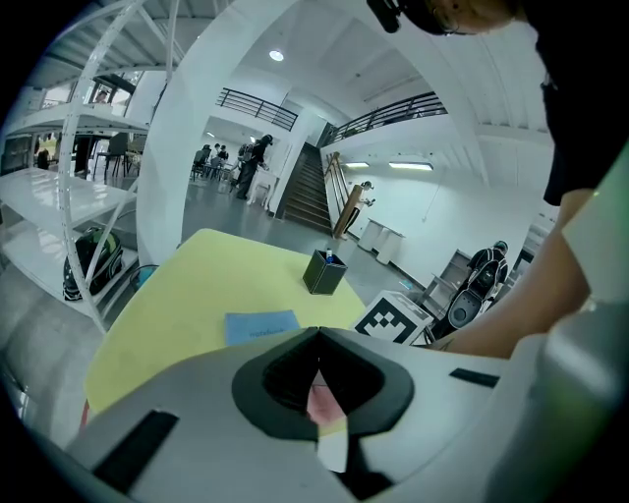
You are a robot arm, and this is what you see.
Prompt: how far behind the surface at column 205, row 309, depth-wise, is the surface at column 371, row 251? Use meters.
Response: Something like 3.41m.

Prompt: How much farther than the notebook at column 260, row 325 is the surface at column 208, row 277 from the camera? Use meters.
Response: Depth difference is 0.05m.

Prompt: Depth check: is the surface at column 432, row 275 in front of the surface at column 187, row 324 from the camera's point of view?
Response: No

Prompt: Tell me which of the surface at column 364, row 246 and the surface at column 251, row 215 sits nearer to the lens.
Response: The surface at column 251, row 215, by the look of it.

